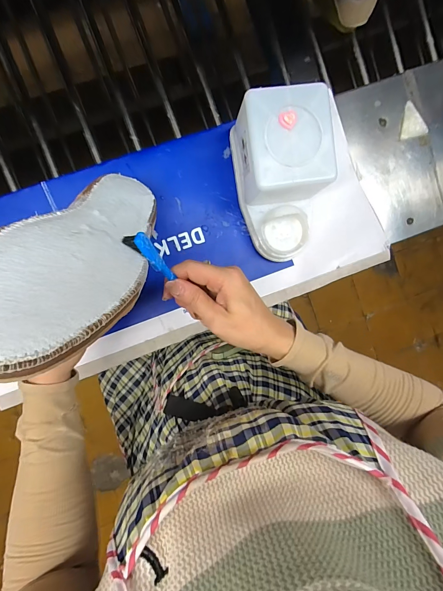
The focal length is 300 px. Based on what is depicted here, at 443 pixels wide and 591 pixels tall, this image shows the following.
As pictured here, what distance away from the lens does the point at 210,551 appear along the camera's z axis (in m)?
0.167

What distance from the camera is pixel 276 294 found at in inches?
17.51

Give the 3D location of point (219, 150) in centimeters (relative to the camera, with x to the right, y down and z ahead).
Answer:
(-0.4, -20.5, 42.2)

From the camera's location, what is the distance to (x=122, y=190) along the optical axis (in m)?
0.326

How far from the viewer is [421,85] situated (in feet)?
1.491

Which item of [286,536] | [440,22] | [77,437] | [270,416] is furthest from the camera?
[440,22]

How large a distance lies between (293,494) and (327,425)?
0.053 metres

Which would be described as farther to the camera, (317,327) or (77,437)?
(317,327)

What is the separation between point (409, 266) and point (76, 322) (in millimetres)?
1489

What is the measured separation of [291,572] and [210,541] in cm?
5.3

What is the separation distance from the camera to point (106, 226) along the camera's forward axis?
25.5 centimetres

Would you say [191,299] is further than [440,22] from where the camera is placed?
No

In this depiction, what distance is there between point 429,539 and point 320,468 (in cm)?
6.3

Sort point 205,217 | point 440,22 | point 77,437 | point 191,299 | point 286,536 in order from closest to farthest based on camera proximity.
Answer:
point 286,536 → point 191,299 → point 77,437 → point 205,217 → point 440,22

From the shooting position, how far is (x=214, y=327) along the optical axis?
0.893ft

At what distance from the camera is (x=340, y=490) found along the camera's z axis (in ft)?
0.609

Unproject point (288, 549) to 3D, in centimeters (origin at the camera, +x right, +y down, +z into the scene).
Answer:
(3.3, 12.7, 14.9)

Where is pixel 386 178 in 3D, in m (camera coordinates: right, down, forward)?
(0.246, -0.176, 0.446)

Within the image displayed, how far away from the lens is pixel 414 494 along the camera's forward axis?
177mm

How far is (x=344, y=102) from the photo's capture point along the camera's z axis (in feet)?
1.482

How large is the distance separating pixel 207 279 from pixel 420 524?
213 mm

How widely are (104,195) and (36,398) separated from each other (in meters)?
0.205

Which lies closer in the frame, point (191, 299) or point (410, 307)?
point (191, 299)
